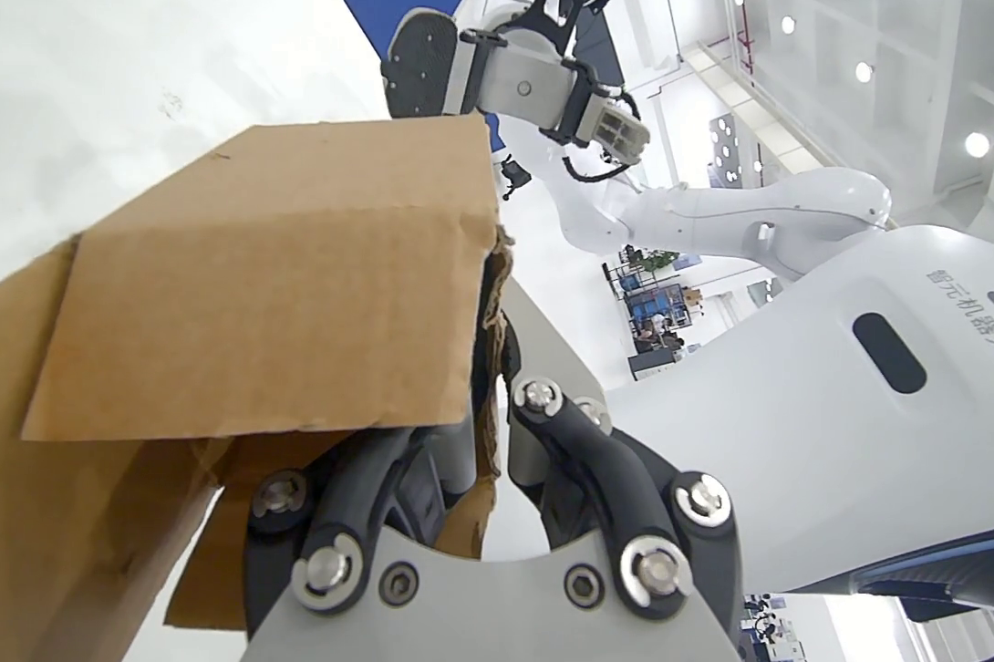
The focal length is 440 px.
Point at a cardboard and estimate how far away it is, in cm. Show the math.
Location: (300, 264)
Edges: (67, 290), (479, 269)
Size in pixels = sqrt((479 - 67)^2 + (290 - 269)^2) = 413 px
Actual size: about 6.8 cm
Depth = focal length * actual size / size in pixels = 440 * 6.8 / 413 = 7.2 cm
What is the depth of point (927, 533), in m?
0.259
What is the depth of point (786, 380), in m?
0.353
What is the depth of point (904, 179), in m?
4.717
